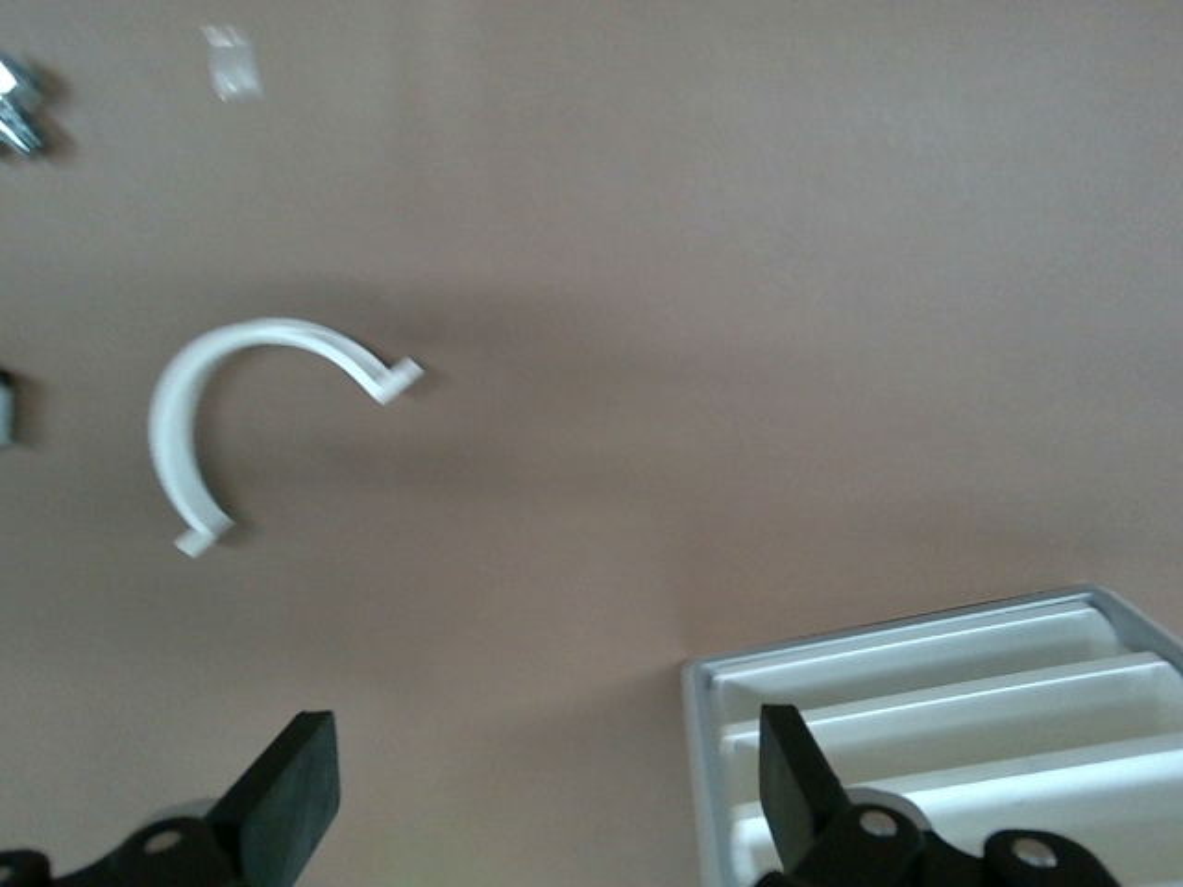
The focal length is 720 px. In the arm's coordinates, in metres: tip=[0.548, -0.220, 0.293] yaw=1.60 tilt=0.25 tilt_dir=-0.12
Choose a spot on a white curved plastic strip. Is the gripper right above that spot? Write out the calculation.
White curved plastic strip: pixel (187, 374)
Where the gripper would land: (596, 395)
Gap right in the image: about -0.250 m
Gap up in the image: about 0.020 m
Image right, in the arm's axes = (cos(yaw), sin(yaw)) = (cos(1.60), sin(1.60)) = (-0.029, 1.000)
Image up, in the arm's axes = (-sin(yaw), cos(yaw)) = (-1.000, -0.029)
Move = gap right * image right + gap up * image up = -0.250 * (-0.029, 1.000) + 0.020 * (-1.000, -0.029) = (-0.013, -0.251) m
Goal = tip + move = (0.548, -0.220) + (-0.013, -0.251) = (0.535, -0.471) m
Distance to move = sqrt((-0.013)^2 + (-0.251)^2) = 0.251 m
Lined up (within 0.02 m)? 0.251 >= 0.02, so no
